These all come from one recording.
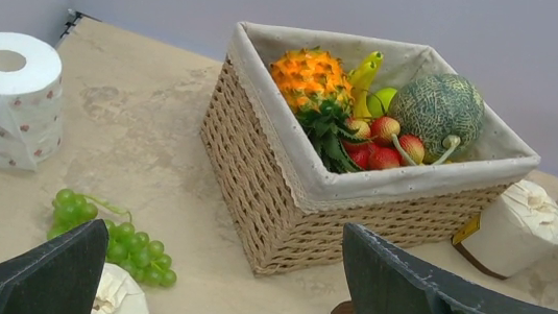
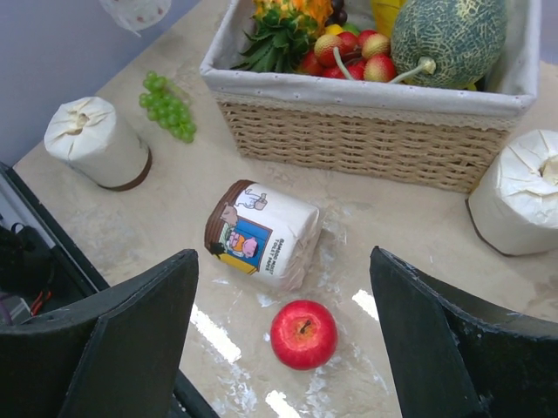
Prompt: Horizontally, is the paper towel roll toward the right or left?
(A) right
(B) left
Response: (A) right

